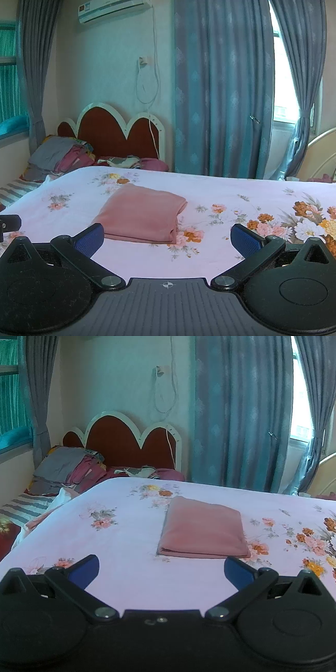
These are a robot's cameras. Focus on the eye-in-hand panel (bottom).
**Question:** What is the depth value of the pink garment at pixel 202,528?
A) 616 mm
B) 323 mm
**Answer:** A) 616 mm

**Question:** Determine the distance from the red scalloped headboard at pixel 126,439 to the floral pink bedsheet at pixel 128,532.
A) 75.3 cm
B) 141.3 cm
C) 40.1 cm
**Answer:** B) 141.3 cm

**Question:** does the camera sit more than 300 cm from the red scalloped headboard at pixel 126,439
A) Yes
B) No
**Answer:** B) No

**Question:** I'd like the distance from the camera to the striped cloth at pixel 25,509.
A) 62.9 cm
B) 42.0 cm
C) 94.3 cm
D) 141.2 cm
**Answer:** D) 141.2 cm

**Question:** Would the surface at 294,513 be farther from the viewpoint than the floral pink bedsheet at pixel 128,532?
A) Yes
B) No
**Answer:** A) Yes

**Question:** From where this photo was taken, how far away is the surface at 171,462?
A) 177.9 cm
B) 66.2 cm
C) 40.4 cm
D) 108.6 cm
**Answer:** A) 177.9 cm

